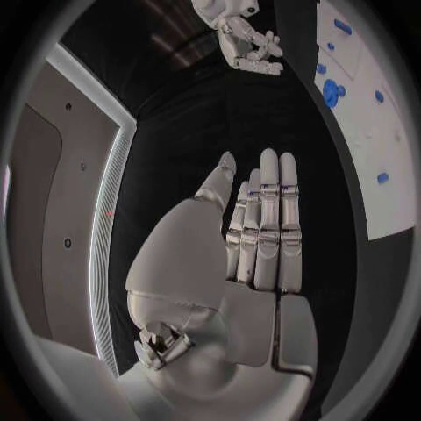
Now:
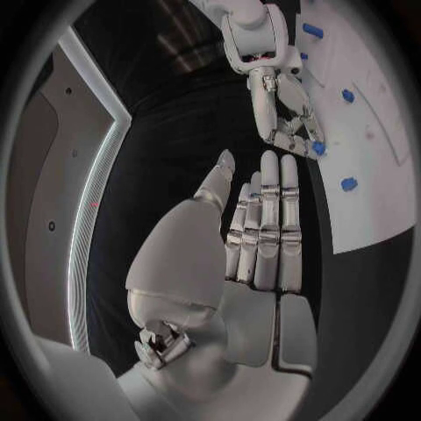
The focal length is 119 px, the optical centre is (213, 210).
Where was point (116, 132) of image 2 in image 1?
[122, 138]
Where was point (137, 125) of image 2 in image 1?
[143, 128]
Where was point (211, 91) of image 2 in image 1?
[216, 81]
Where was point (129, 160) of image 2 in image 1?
[139, 164]
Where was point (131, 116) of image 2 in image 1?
[135, 119]
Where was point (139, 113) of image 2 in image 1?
[143, 115]
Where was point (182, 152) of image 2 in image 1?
[195, 147]
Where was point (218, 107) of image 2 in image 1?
[226, 96]
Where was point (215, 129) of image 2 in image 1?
[226, 119]
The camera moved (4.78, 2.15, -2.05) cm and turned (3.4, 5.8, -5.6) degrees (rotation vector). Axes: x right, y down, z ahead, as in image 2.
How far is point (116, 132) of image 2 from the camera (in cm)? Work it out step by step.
In image 1: (122, 138)
Lens distortion: too large to triangulate
Depth by eye ≈ 108.2 cm
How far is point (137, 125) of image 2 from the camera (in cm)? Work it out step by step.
In image 1: (143, 128)
Lens distortion: too large to triangulate
Depth by eye ≈ 121.4 cm
